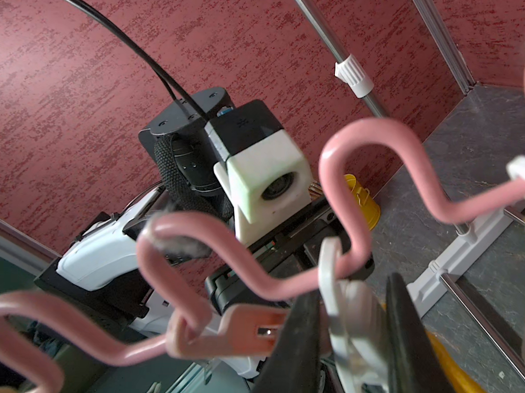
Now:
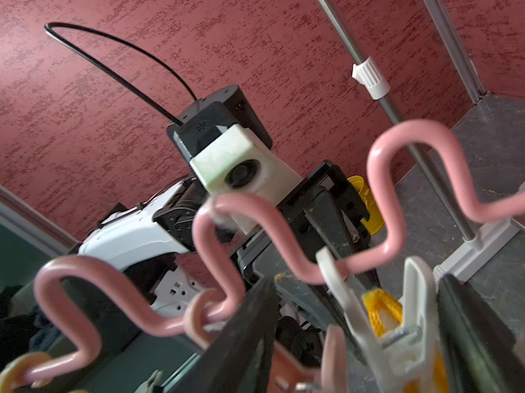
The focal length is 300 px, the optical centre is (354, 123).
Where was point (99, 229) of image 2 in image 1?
[79, 242]
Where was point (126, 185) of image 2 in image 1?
[111, 197]
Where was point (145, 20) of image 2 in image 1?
[121, 27]
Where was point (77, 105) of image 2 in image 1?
[55, 118]
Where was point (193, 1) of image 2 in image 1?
[170, 4]
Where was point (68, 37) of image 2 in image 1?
[40, 49]
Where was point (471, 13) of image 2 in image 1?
[456, 3]
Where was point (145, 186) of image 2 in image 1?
[131, 197]
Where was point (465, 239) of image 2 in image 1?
[459, 233]
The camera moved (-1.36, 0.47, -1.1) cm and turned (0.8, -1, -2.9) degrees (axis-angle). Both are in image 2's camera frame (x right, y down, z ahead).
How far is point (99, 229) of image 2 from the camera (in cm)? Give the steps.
Same point in image 1: (79, 242)
Lens distortion: small, but non-square pixels can throw off triangulation
Depth by eye ~ 38.3 cm
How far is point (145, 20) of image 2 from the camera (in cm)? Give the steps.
Same point in image 1: (121, 27)
Lens distortion: small, but non-square pixels can throw off triangulation
Depth by eye ~ 62.4 cm
